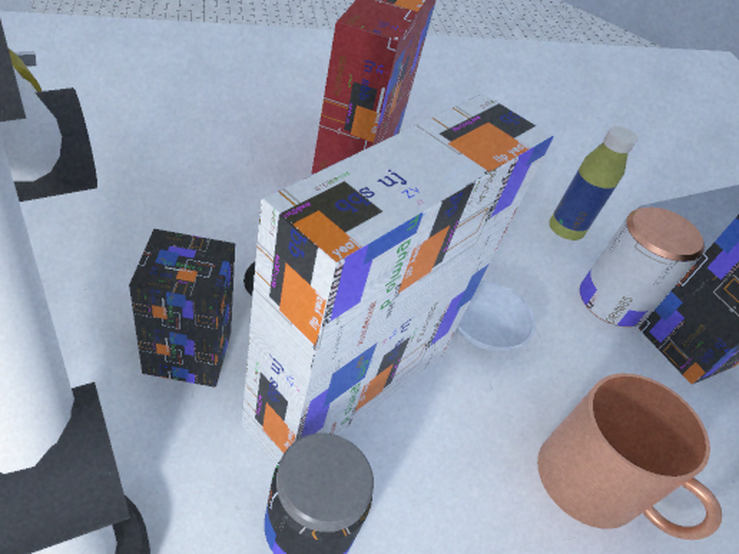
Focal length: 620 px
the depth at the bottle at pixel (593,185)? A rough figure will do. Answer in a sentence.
The bottle at pixel (593,185) has a depth from the camera of 0.72 meters.
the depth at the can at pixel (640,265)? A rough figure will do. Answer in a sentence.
The can at pixel (640,265) has a depth from the camera of 0.63 meters.
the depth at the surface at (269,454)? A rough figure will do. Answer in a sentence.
The surface at (269,454) has a depth from the camera of 0.50 meters.
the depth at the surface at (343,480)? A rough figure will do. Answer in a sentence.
The surface at (343,480) has a depth from the camera of 0.41 meters.
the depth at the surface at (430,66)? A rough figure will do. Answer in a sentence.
The surface at (430,66) has a depth from the camera of 1.00 meters.
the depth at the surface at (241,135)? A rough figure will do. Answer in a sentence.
The surface at (241,135) has a depth from the camera of 0.79 meters.
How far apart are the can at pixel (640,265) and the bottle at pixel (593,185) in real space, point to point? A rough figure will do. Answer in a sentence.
In the real scene, the can at pixel (640,265) and the bottle at pixel (593,185) are separated by 0.13 meters, point to point.
